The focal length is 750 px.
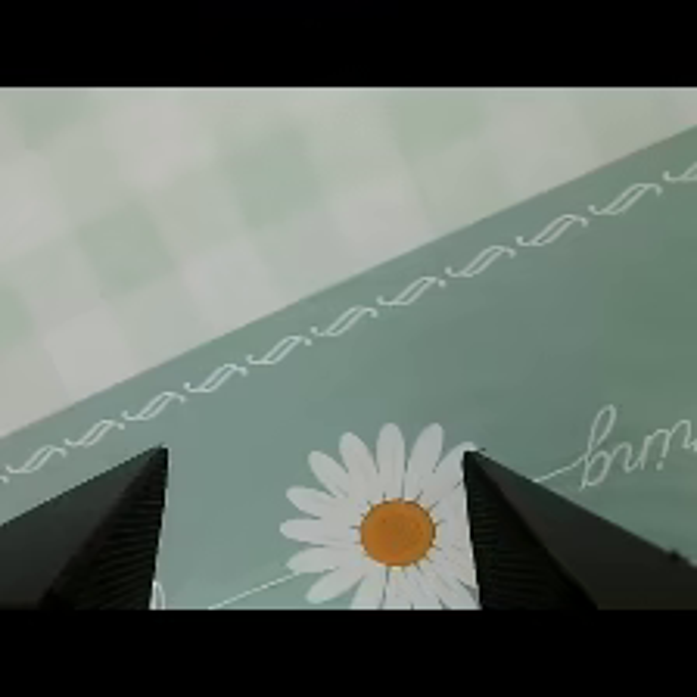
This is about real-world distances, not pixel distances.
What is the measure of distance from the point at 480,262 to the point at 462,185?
37mm

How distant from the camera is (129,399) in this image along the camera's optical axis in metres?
0.378

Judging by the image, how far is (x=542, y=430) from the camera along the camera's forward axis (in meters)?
0.371

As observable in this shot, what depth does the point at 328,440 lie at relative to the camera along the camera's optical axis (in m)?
0.377

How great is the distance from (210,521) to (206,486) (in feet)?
0.063

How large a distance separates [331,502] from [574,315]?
0.499 ft

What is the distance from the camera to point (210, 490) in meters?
0.387

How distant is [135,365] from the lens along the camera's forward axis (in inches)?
14.72

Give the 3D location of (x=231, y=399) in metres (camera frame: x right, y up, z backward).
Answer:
(-0.046, -0.020, -0.375)

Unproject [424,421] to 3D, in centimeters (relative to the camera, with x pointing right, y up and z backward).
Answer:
(5.0, -3.0, -37.3)

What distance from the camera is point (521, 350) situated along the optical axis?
1.190 feet

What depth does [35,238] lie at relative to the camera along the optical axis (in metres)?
0.362

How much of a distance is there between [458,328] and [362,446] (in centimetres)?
7.6

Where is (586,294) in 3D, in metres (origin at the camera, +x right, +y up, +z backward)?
(0.125, 0.032, -0.356)

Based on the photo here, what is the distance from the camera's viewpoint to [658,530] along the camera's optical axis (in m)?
0.379

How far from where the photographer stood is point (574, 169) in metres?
0.345

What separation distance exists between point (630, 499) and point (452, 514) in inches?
3.50

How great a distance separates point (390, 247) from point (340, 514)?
0.139 metres
